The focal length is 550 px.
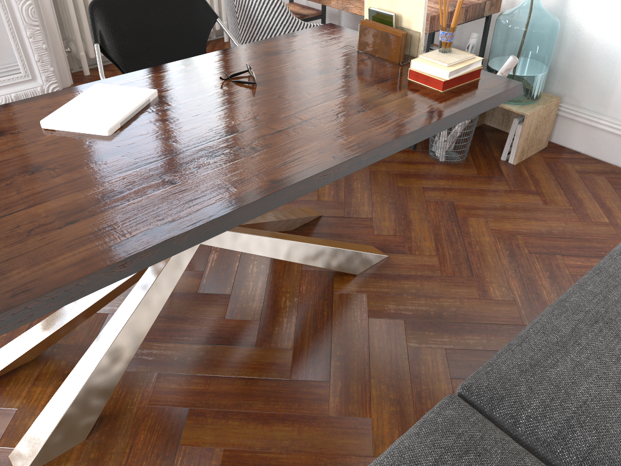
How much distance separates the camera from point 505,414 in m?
1.31

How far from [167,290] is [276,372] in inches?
18.0

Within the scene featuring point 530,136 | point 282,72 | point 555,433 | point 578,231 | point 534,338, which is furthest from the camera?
point 530,136

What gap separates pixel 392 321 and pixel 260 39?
1.77 m

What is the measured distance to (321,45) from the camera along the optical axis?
7.59 feet

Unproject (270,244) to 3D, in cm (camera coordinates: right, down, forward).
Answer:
(-15, 4, 206)

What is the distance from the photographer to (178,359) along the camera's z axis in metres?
1.91

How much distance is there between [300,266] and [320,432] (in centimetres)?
80

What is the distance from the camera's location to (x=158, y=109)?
1.77 meters

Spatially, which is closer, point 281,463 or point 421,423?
point 421,423

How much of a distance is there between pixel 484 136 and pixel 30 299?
9.39 feet

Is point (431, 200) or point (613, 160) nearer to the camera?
point (431, 200)

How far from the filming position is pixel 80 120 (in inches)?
65.0

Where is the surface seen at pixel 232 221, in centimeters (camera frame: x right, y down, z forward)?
(-18, -3, 130)

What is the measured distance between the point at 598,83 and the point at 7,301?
9.92 ft

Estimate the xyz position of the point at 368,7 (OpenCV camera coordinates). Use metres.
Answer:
(0.23, -0.91, 2.25)

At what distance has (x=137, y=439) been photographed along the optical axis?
65.0 inches

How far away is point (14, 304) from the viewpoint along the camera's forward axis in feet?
3.40

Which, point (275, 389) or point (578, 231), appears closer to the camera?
point (275, 389)

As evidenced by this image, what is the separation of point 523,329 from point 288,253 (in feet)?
2.92

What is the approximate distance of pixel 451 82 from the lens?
75.4 inches

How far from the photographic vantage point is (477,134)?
3.35m

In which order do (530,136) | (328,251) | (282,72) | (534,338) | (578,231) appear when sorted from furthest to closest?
(530,136) > (578,231) > (328,251) > (282,72) > (534,338)
